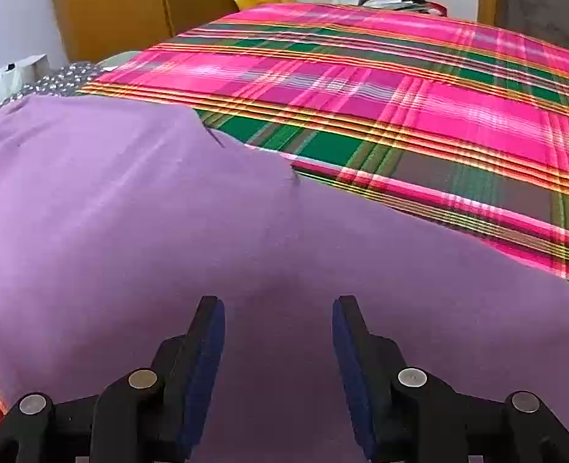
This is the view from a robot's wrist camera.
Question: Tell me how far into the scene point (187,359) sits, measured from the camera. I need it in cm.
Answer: 8.4

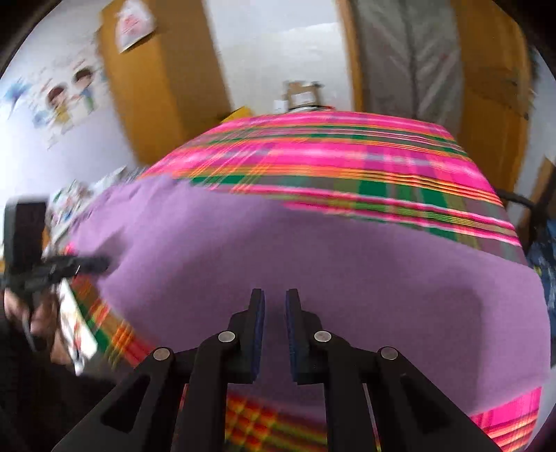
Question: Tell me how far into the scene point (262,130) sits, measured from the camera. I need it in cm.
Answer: 50.6

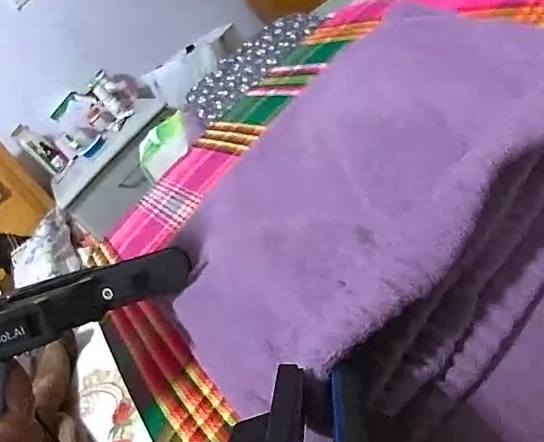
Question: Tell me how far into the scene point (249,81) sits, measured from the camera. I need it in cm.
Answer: 67.9

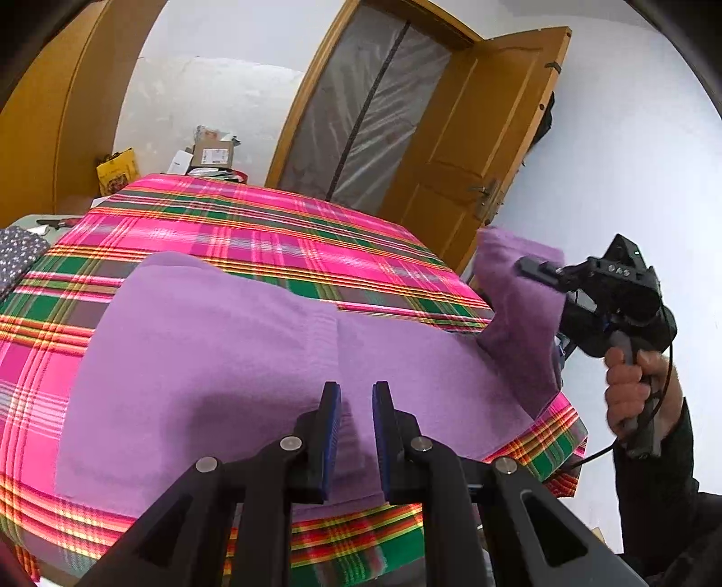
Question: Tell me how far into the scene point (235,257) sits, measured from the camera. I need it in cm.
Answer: 31.8

